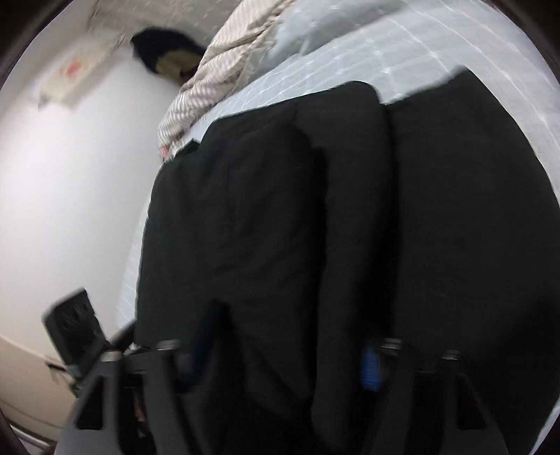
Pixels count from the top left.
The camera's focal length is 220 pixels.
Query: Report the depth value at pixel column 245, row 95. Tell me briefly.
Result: The range from the camera to pixel column 245, row 95 is 0.527 meters.
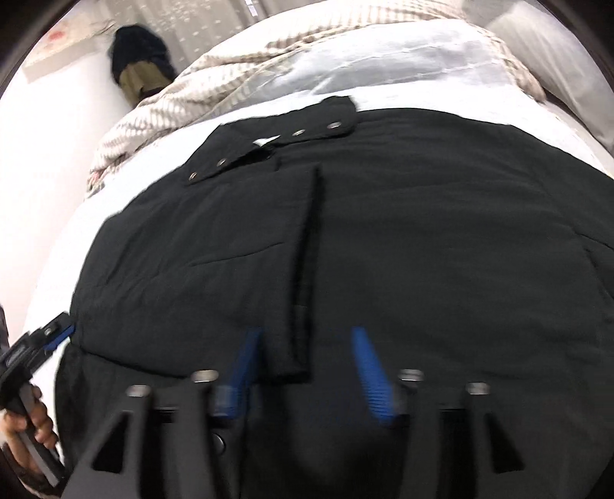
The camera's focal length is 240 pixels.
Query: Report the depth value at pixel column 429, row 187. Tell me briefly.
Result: The range from the camera to pixel column 429, row 187 is 0.155 meters.
